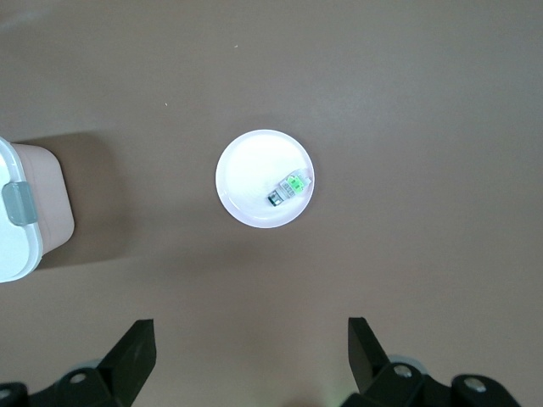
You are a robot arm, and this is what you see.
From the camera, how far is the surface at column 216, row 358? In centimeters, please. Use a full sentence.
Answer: The surface at column 216, row 358 sits 69.5 cm from the camera.
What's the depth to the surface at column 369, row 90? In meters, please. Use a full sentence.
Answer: Seen from the camera, the surface at column 369, row 90 lies at a depth of 0.595 m.
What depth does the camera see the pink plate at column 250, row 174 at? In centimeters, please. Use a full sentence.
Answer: The pink plate at column 250, row 174 appears at a camera distance of 61.9 cm.
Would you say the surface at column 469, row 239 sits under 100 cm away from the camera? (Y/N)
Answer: Y
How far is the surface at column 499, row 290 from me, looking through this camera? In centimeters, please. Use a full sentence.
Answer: The surface at column 499, row 290 lies at roughly 65.2 cm from the camera.
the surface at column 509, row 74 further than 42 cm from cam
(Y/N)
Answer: Y
